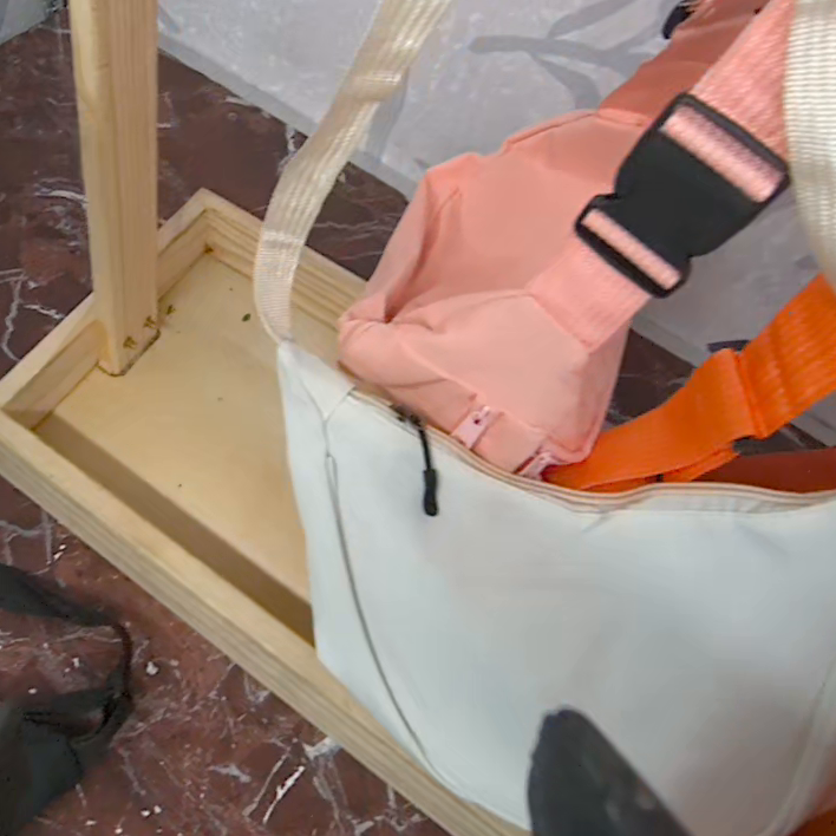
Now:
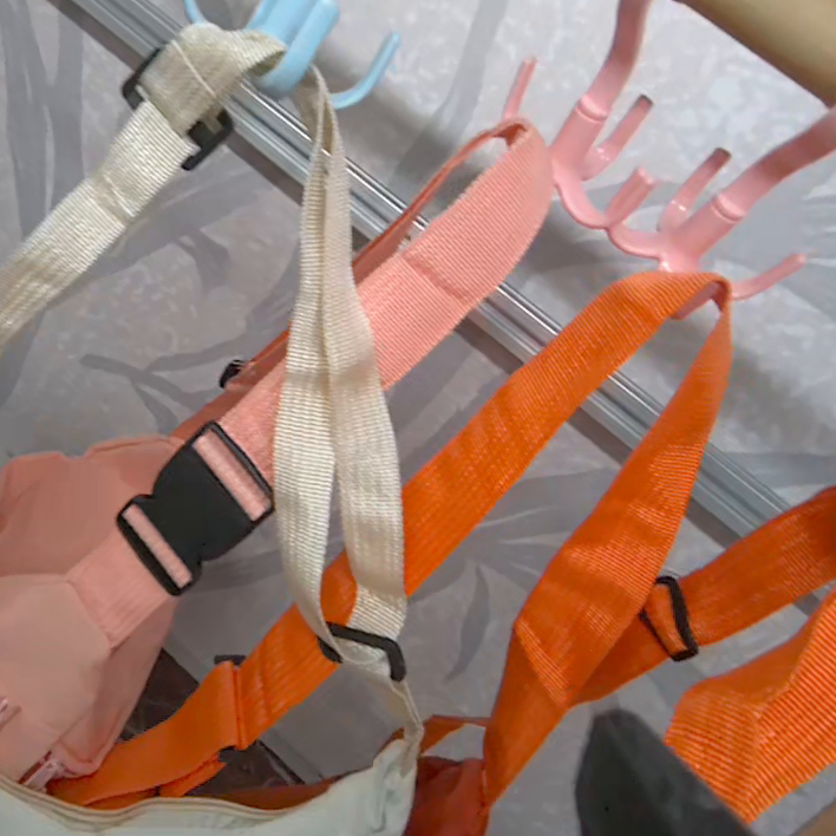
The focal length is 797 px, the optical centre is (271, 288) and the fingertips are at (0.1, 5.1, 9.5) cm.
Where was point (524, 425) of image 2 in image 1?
out of view
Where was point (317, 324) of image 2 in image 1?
out of view
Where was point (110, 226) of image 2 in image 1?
out of view
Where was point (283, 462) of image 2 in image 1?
[800, 122]
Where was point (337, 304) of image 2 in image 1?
out of view
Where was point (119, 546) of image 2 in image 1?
[583, 253]
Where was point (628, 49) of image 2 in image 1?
out of view
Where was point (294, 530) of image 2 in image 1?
[828, 207]
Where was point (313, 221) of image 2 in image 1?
out of view
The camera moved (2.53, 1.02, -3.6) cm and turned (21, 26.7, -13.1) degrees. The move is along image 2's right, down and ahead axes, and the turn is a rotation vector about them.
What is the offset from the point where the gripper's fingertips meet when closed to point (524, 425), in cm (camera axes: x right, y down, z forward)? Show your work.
Match in image 1: out of view, so can't triangulate
Estimated depth ≈ 30.6 cm
Right of the camera ≈ 9.7 cm
Down from the camera ≈ 4.9 cm
Offset = (right, down, depth) - fingertips = (9.7, 4.9, 30.6) - (0.1, 5.1, 9.5) = (9.6, -0.2, 21.1) cm
Between the fingers? no
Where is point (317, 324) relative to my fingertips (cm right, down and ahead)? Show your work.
Match in image 1: out of view, so can't triangulate
Estimated depth ≈ 29.2 cm
Right of the camera = (x - centre x) × depth / focal length = (317 - 271) × 29.2 / 797 = 1.7 cm
Down from the camera = (y - centre y) × depth / focal length = (324 - 288) × 29.2 / 797 = 1.3 cm
Offset = (right, down, depth) - fingertips = (1.7, 1.3, 29.2) - (0.1, 5.1, 9.5) = (1.6, -3.8, 19.7) cm
Between the fingers? no
